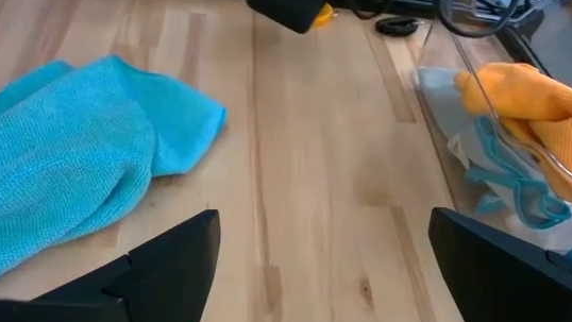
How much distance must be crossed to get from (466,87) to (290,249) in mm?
201

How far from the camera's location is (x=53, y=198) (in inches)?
8.62

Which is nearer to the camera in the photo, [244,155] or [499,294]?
[499,294]

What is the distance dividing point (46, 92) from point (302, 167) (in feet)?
0.646

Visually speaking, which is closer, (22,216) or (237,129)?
(22,216)

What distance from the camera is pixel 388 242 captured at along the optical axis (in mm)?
266

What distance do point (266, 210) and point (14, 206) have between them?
15.6cm

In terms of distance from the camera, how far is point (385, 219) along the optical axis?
27.8 cm

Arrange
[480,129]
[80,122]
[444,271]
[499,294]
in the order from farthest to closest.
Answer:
[480,129] > [80,122] > [444,271] > [499,294]

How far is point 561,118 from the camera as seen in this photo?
0.738 feet

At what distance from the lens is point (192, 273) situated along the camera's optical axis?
0.085m

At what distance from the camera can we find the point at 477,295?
3.19 inches

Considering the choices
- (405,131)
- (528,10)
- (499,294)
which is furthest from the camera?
(528,10)

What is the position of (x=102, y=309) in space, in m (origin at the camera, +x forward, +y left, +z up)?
(0.053, 0.028, -0.023)

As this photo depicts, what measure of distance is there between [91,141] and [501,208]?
12.61 inches

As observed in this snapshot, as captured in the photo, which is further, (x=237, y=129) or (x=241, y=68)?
(x=241, y=68)

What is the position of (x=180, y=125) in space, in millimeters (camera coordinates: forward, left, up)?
(288, 86, 29)

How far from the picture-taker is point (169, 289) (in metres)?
0.074

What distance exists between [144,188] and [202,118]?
0.081 meters

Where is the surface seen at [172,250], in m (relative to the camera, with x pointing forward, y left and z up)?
(0.077, 0.025, -0.020)

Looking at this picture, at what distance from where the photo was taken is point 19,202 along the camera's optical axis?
204 mm

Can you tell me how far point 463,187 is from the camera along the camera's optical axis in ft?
1.012

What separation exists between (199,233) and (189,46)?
1.060ft
